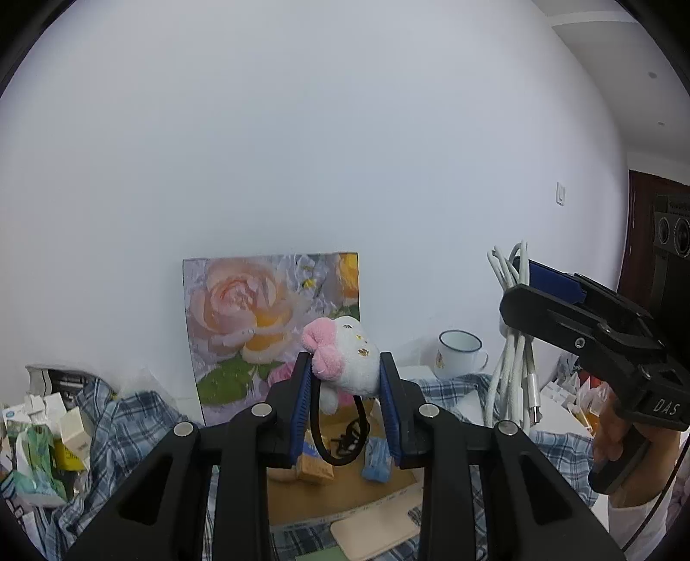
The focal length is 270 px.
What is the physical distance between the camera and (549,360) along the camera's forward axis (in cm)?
122.7

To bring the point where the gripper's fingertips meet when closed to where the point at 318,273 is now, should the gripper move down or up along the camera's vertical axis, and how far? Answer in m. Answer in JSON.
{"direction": "up", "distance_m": 0.064}

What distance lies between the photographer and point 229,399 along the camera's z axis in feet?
1.294

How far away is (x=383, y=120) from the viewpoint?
44.9 cm

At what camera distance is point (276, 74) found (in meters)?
0.346

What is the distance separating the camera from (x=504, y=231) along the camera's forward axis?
0.672m

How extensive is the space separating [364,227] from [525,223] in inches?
23.99

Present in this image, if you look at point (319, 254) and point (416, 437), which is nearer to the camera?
point (416, 437)

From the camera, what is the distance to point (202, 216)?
381 mm

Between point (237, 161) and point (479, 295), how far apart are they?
0.688 metres

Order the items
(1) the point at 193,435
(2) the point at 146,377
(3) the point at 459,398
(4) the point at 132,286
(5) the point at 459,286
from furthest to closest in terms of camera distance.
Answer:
(5) the point at 459,286, (3) the point at 459,398, (2) the point at 146,377, (4) the point at 132,286, (1) the point at 193,435

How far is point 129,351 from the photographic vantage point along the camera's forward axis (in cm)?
37.9

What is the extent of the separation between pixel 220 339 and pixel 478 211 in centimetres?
65.8

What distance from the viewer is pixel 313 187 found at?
441 mm

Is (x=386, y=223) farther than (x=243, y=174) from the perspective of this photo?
Yes

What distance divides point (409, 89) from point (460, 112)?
0.162 m

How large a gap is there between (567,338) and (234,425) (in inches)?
4.87

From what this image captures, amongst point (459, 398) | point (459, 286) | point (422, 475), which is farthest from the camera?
point (459, 286)

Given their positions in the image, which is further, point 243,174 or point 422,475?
point 243,174

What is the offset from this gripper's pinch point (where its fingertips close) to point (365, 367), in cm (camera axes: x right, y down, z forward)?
(0.9, -0.3, -2.2)

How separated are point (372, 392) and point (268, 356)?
13.53 inches

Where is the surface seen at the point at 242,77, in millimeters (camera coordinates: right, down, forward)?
(-180, -375, 325)

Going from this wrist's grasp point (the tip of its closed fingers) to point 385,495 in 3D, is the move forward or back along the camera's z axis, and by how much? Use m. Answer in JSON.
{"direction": "forward", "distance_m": 0.158}

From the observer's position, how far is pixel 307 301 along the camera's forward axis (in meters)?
0.434

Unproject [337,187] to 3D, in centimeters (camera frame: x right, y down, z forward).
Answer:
(-1.4, -18.9, 45.9)

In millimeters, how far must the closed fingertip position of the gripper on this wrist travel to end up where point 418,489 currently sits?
317

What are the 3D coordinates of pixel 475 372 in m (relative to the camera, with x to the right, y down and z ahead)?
(0.308, 0.192, 0.552)
